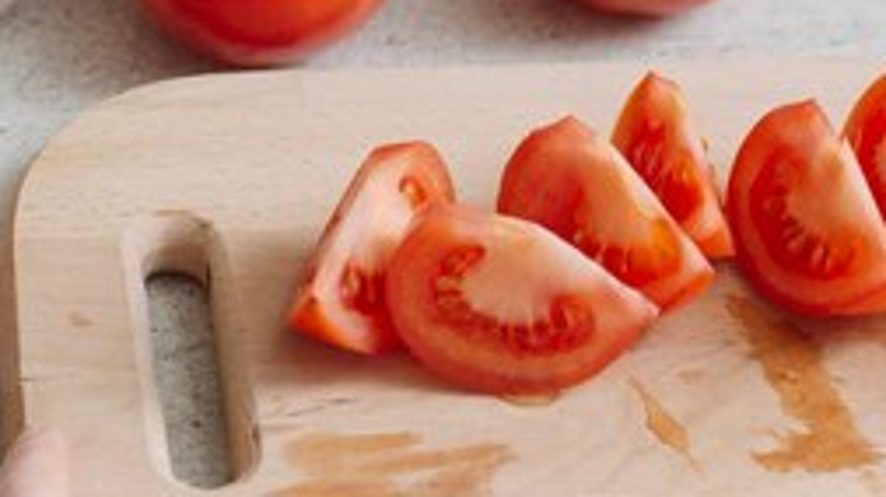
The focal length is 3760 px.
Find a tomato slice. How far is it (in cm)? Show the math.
Pixel: (506, 302)
Endpoints: (390, 267), (632, 341)
Apparent span = sqrt((632 - 390)^2 + (341 - 267)^2) = 253 px
True span ≈ 6.1 cm
Depth = focal length * true span / apparent span = 3760 * 6.1 / 253 = 90.7 cm
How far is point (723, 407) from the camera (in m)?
0.92
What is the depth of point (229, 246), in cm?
94.8
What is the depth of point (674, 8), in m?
1.05
